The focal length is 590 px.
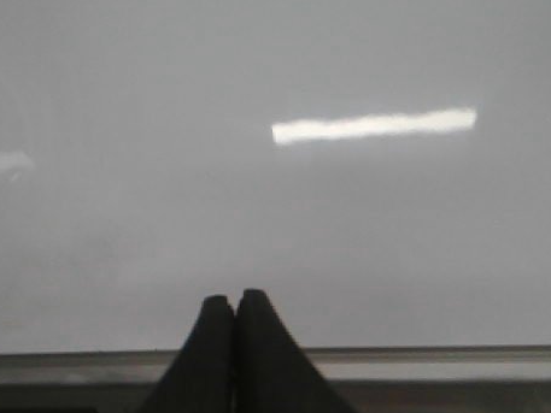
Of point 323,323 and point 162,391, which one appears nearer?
point 162,391

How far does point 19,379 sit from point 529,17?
0.342 m

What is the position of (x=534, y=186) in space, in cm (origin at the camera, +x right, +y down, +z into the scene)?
(12.8, -1.1, 30.3)

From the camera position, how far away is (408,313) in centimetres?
31.7

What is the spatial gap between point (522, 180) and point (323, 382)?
0.250 m

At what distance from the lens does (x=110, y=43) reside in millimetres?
325

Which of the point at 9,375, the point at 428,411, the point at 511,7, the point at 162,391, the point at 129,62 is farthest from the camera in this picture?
the point at 428,411

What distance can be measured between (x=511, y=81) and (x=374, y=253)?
11.0cm

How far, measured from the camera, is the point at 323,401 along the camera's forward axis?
7.8 centimetres

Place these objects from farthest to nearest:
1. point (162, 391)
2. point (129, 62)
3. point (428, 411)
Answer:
point (428, 411)
point (129, 62)
point (162, 391)

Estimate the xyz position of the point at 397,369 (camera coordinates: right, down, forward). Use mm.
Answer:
(64, 85, 321)

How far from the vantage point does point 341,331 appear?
323mm

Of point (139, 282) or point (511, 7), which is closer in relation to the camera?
point (511, 7)

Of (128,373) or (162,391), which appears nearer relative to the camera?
(162,391)

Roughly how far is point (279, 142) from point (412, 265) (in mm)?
95

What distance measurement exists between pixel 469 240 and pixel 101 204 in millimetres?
200

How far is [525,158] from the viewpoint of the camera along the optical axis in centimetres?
30.2

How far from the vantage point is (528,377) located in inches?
12.27

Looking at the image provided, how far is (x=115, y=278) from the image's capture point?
337mm

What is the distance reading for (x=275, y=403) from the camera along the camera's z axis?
0.077 metres

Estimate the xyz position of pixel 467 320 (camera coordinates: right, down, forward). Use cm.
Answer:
(9.7, 5.8, 31.3)

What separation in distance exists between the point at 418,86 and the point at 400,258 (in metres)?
0.089

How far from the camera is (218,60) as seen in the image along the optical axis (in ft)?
1.043
